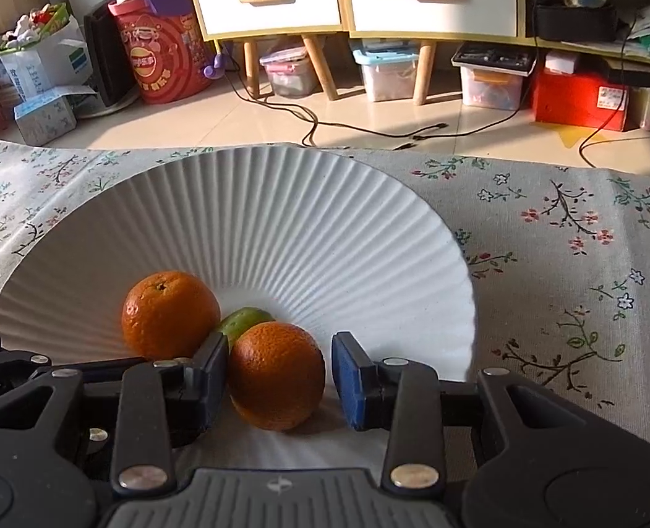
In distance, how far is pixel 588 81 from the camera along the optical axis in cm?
80.8

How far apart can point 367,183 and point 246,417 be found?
0.394 ft

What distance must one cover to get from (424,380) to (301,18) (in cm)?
101.7

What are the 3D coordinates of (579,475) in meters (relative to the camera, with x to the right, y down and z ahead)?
(0.038, 0.031, 0.055)

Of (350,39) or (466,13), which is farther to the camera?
(350,39)

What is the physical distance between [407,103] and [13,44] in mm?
1221

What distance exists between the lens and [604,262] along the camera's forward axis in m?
0.20

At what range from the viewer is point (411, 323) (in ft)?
0.54

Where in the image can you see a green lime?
[242,320]

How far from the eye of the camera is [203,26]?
39.54 inches

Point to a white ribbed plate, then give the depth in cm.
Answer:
[344,218], 21.1 cm

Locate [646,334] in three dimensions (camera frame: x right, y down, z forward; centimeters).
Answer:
(14.4, 3.3, 16.7)

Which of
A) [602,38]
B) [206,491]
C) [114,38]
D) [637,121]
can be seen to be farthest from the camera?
[114,38]

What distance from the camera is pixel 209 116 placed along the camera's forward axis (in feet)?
3.65

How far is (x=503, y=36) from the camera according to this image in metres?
0.82

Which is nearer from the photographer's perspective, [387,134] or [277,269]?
[277,269]

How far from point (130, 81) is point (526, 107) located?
44.80 inches

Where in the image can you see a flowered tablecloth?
(622, 286)

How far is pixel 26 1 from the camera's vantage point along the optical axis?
4.049 ft

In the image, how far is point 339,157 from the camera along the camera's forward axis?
22.4 cm
